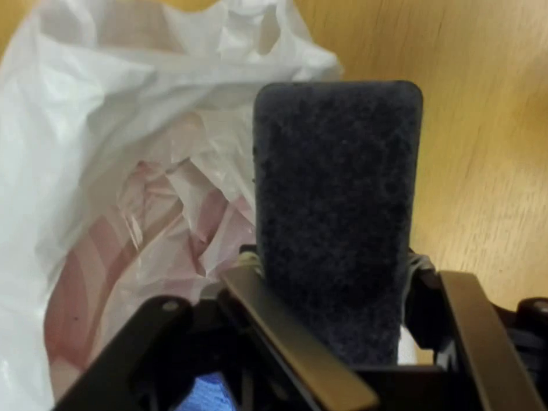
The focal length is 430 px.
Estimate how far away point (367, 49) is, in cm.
31.3
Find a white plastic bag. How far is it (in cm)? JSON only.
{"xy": [13, 162], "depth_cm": 17.0}
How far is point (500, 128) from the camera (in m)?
0.308
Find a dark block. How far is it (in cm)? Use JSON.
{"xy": [339, 175], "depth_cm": 13.1}
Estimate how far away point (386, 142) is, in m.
0.127
